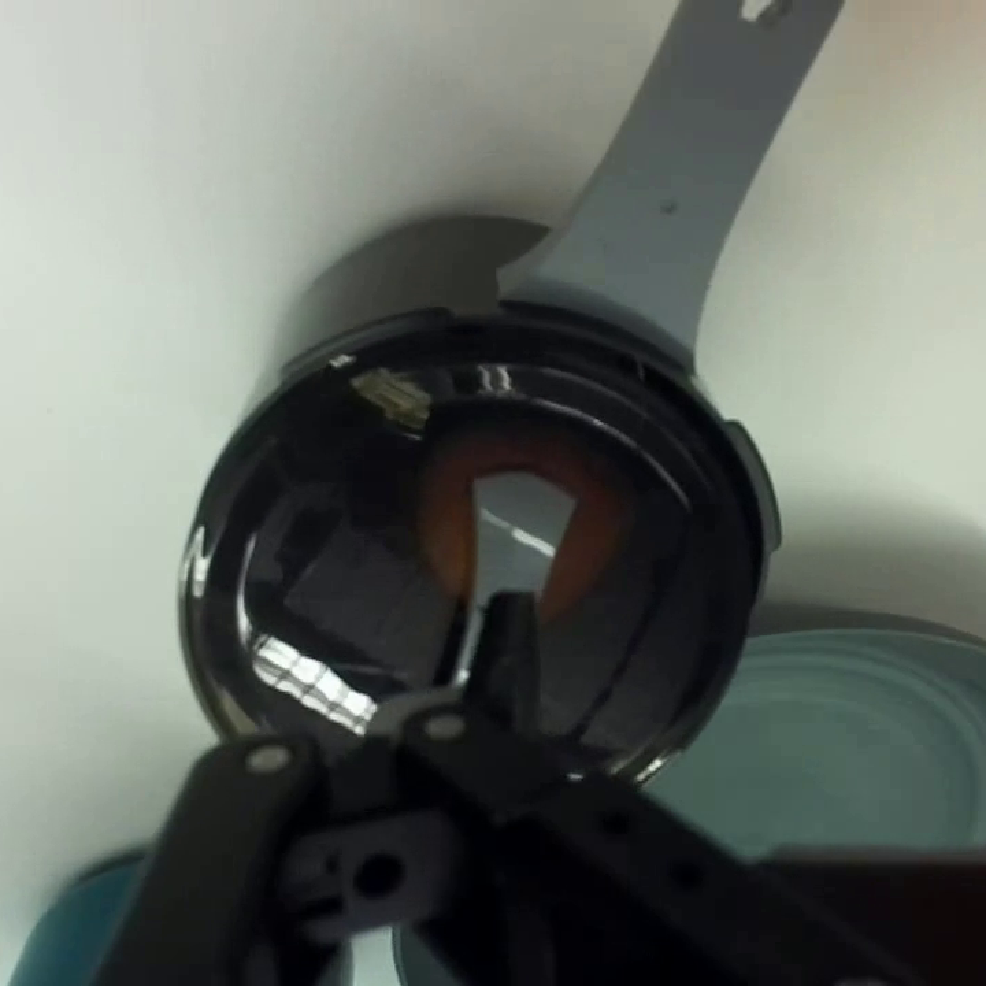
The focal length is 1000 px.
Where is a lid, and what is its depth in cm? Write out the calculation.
Location: (449, 426)
Edge pixels: (198, 519), (762, 560)
Size in the image = sqrt((762 - 198)^2 + (560 - 519)^2) = 565 px
True size ≈ 11.0 cm
Distance = focal length * true size / size in the image = 1000 * 11.0 / 565 = 19.5 cm
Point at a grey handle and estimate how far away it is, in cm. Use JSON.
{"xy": [621, 269], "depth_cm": 18.5}
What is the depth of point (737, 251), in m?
0.263
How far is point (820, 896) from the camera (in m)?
0.088
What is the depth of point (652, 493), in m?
0.195
